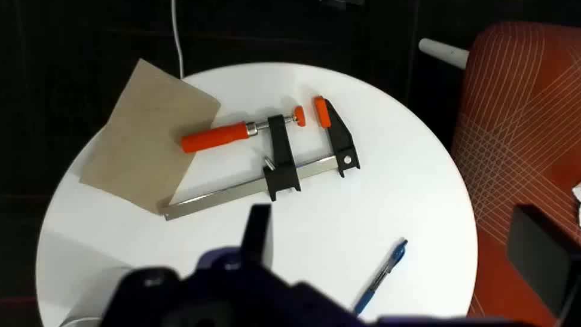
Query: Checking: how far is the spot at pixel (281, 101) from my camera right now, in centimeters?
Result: 54.4 cm
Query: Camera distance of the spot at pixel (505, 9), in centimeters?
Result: 130.2 cm
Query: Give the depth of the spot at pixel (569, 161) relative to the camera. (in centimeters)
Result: 89.3 cm
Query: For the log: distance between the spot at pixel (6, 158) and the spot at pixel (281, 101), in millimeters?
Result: 1021 mm
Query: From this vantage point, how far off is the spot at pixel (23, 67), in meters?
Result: 1.169 m
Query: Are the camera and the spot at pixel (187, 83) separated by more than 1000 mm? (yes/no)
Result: No
